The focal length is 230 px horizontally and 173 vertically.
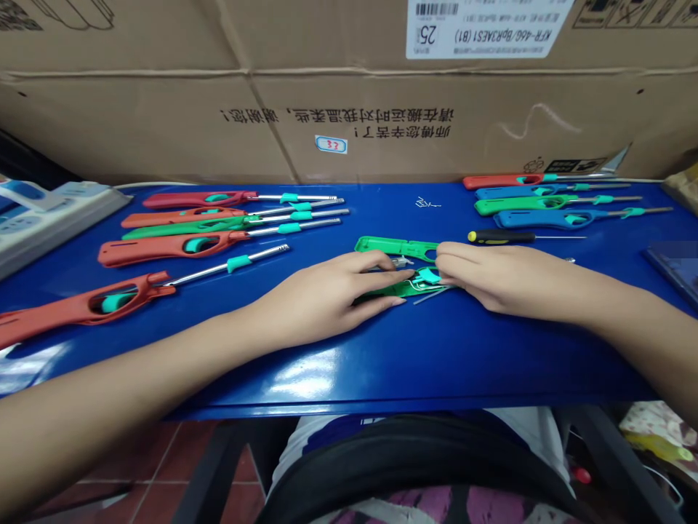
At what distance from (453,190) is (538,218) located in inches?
5.67

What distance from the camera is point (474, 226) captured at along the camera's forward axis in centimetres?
30.3

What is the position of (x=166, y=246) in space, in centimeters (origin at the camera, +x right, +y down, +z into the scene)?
(-20.5, -2.4, 31.5)

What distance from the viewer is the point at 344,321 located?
0.194 metres

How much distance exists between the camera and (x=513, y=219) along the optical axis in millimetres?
272

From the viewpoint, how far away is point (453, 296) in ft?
0.736

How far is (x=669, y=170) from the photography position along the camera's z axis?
300mm

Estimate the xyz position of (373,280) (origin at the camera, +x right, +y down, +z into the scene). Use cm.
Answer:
(2.3, 2.1, 20.2)

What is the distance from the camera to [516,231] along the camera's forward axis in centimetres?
26.0

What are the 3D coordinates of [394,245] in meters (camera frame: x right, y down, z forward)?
(0.059, -0.028, 0.288)

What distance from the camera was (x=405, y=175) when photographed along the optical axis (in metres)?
0.376

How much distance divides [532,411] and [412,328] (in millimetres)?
284

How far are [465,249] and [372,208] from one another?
0.200m

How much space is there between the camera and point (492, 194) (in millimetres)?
317

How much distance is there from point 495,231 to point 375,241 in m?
0.150

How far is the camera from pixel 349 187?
40.4 cm
